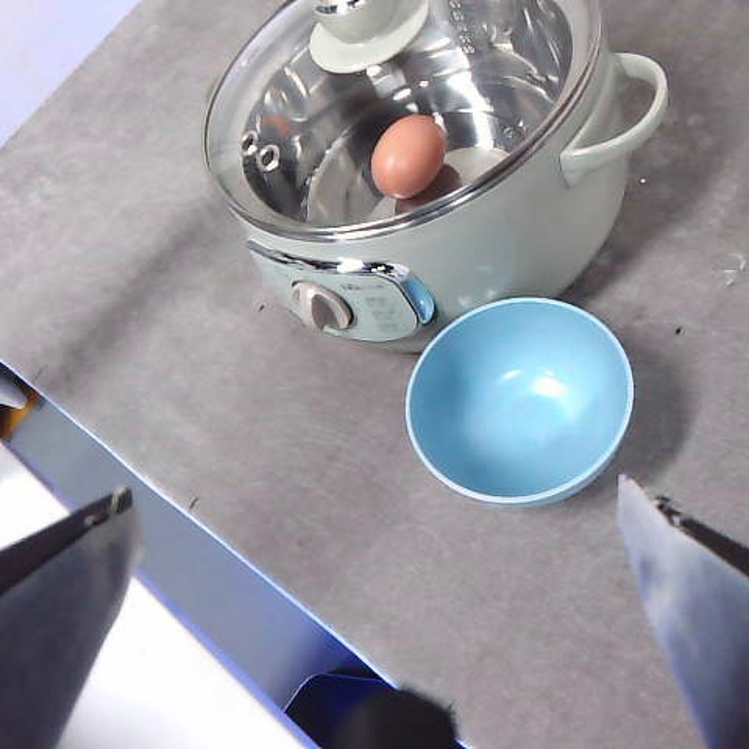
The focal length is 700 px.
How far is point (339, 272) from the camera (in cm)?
37.3
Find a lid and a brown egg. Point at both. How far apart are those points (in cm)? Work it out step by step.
Lid: pixel (493, 69), depth ≈ 45.1 cm
Brown egg: pixel (408, 156), depth ≈ 43.9 cm
Gap across the image ≈ 8.1 cm
Depth gap = 45.1 − 43.9 = 1.2 cm
Straight-line distance = √(gap across the image² + depth gap²) = √(8.1² + 1.2²) = 8.2 cm
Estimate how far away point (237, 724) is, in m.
0.405
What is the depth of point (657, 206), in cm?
45.7
